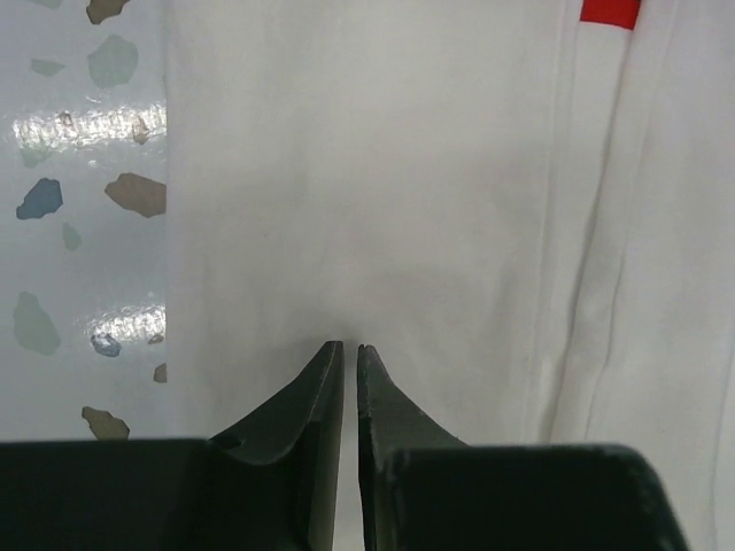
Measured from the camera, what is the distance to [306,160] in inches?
5.69

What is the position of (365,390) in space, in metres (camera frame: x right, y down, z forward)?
(-0.002, 0.025, 0.100)

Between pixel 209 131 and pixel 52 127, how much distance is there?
4.5cm

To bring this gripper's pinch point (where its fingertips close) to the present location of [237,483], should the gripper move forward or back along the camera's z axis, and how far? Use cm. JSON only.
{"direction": "back", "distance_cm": 10.7}

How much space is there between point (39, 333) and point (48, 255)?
0.03 metres

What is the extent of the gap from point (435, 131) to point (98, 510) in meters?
0.14

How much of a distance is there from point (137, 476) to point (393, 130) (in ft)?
0.44

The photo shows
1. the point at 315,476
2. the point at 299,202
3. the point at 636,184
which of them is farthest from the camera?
the point at 636,184

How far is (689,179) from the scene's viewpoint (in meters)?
0.17

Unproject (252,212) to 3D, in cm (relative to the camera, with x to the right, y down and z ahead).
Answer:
(-4.0, -2.2, 14.5)

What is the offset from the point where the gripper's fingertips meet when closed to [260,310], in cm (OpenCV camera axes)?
(-3.1, -1.4, 0.6)

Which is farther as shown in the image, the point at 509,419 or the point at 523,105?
the point at 509,419

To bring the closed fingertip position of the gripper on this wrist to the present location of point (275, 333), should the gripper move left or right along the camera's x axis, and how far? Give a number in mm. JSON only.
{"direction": "left", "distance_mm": 27}

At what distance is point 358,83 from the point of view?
0.14m

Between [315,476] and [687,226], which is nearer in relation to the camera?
[315,476]

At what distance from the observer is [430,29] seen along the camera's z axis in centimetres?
14.3

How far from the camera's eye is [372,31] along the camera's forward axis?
0.14 m

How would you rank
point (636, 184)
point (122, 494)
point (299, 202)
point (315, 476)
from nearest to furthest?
point (122, 494), point (315, 476), point (299, 202), point (636, 184)

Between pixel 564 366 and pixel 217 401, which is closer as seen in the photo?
pixel 217 401

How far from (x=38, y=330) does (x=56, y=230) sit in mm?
34

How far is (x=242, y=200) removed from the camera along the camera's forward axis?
14.4 centimetres

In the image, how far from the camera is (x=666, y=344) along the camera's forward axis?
18.7 centimetres

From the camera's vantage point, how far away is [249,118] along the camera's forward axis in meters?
0.14

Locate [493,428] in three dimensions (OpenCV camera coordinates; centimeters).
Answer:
(4.8, 6.0, 18.0)

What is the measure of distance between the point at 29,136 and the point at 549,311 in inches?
7.23

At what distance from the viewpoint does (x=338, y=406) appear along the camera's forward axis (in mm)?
117

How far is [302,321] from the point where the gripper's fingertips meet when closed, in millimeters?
21
